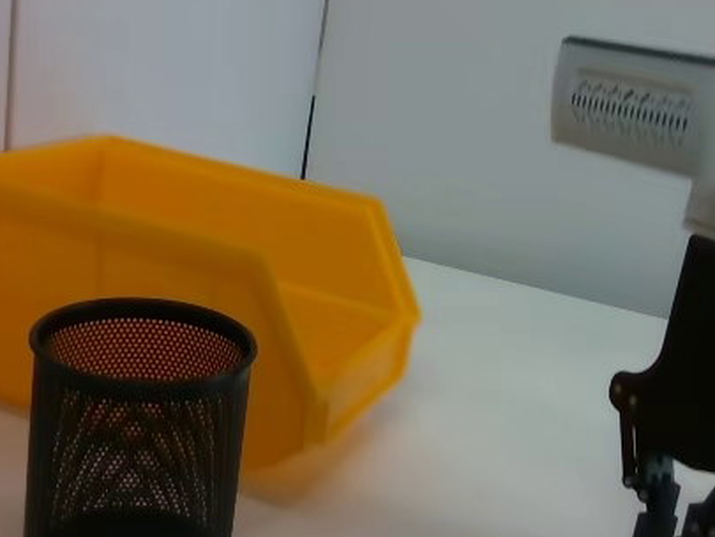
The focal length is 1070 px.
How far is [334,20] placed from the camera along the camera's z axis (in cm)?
93.5

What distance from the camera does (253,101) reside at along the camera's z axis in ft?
2.796

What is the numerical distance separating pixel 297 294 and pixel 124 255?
136 millimetres

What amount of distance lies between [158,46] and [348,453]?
0.301 m

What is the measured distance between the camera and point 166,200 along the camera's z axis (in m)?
0.632

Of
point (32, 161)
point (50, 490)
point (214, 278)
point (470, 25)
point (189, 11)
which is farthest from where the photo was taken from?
point (470, 25)

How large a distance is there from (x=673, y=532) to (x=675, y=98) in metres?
0.189

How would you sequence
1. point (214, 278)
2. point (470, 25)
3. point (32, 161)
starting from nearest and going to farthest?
point (214, 278), point (32, 161), point (470, 25)

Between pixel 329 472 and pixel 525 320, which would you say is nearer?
pixel 329 472

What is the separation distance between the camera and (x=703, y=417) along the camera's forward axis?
0.412 meters

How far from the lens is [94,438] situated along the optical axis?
1.229 feet

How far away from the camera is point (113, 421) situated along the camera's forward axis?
14.58 inches

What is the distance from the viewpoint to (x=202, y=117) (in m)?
0.780

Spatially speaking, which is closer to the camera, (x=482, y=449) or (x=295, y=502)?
(x=295, y=502)

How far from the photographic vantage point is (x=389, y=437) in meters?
0.586

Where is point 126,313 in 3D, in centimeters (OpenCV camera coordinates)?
(-9.3, 1.8, 43.4)

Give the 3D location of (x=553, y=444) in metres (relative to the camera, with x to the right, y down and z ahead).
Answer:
(0.111, 0.099, 0.607)

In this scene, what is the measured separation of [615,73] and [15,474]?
31.7cm

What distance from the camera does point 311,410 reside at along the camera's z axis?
1.586 feet

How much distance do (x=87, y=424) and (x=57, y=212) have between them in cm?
16.2

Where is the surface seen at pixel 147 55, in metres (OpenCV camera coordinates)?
(-0.133, -0.135, 0.688)

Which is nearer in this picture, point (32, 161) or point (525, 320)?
point (32, 161)
